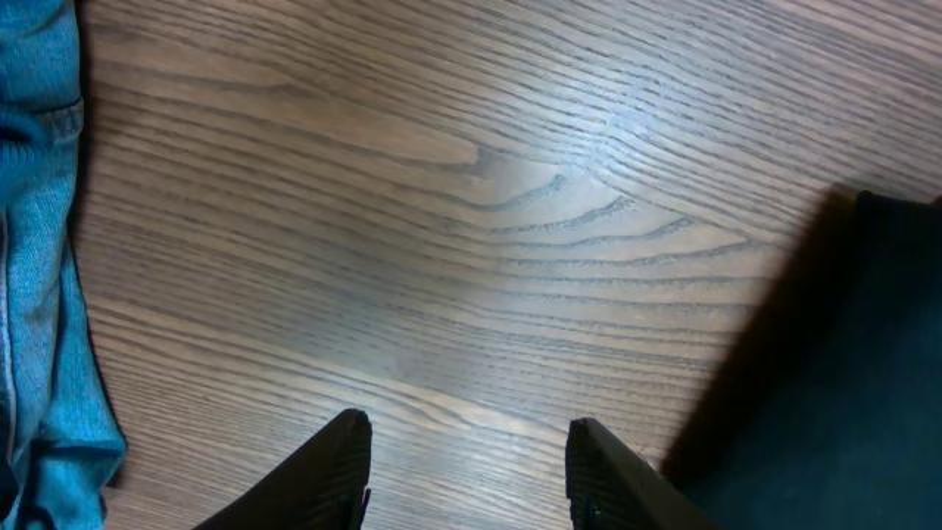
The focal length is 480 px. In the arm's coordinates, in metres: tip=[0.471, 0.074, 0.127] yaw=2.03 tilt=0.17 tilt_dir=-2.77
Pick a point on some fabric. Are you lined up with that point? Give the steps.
Fabric: pixel (61, 435)
Spot straight below the gripper: (466, 258)
Offset right in the image: about -0.203 m
Offset up in the image: about -0.092 m
Image right, in the arm's axes = (cos(yaw), sin(yaw)) = (cos(2.03), sin(2.03)) = (-0.443, 0.896)
Image up, in the arm's axes = (-sin(yaw), cos(yaw)) = (-0.896, -0.443)
Move = offset right * image right + offset up * image up = -0.203 * (-0.443, 0.896) + (-0.092) * (-0.896, -0.443) = (0.172, -0.141) m
Goal = tip + move = (0.471, 0.074) + (0.172, -0.141) = (0.643, -0.067) m
Distance to move = sqrt(0.172^2 + (-0.141)^2) = 0.222 m
Lined up (within 0.02 m)? 0.222 >= 0.02, so no
